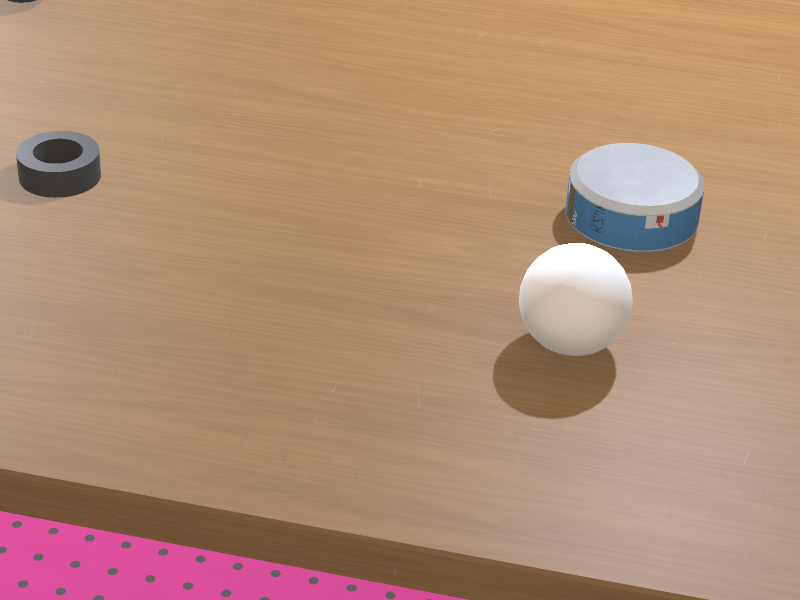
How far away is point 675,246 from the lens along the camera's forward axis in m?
1.067

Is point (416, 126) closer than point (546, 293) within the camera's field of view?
No

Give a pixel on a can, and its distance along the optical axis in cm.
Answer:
(634, 197), 105.3 cm

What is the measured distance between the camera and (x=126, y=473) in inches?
34.54

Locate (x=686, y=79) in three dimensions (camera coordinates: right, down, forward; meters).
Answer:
(0.211, -0.163, 1.261)

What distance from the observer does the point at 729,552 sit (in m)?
0.848

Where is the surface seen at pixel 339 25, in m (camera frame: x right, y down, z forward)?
(-0.046, -0.210, 1.310)

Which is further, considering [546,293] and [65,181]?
[65,181]

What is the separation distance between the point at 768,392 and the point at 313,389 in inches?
10.00

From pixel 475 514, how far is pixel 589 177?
290 mm

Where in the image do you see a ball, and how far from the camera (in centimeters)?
(575, 299), 93.4 centimeters

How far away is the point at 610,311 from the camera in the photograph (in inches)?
36.98

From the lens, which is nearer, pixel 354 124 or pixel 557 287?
pixel 557 287

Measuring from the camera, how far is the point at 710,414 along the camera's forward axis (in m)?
0.937

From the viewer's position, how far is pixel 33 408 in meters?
0.917

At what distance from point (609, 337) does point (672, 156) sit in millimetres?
194

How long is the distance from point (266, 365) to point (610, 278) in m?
0.197

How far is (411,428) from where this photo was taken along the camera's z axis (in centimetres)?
91.7

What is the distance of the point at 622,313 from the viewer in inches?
37.27
